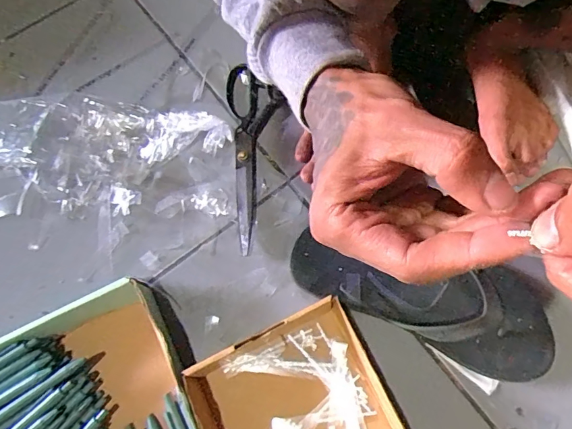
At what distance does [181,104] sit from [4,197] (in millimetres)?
224

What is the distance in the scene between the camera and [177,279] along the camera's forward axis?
0.477m

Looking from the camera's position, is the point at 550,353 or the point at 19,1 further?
the point at 19,1

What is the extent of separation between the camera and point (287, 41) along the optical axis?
9.94 inches

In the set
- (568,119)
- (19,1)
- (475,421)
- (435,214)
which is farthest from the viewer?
(19,1)

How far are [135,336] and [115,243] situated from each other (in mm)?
105

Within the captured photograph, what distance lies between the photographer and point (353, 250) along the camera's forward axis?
0.194m

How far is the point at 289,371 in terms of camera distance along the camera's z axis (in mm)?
440

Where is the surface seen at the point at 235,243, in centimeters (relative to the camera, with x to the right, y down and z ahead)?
(-5.5, 3.2, 48.4)

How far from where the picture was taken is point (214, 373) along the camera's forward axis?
431mm

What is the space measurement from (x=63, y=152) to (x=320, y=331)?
0.345 metres

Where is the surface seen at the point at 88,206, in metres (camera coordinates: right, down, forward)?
(-0.217, -0.009, 0.490)

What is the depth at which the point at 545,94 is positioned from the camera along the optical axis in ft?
1.599

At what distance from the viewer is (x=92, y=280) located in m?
0.480

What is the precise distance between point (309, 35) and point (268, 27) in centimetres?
2.5

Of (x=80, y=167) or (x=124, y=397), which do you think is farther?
(x=80, y=167)

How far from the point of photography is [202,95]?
537 millimetres

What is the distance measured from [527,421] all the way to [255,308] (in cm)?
28.5

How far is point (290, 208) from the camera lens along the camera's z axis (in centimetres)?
48.8

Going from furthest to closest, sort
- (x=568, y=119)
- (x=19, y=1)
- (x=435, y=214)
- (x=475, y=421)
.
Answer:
(x=19, y=1) → (x=568, y=119) → (x=475, y=421) → (x=435, y=214)

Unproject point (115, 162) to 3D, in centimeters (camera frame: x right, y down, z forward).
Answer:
(-19.2, -5.9, 50.1)

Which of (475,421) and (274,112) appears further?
(274,112)

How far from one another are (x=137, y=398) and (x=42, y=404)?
80 mm
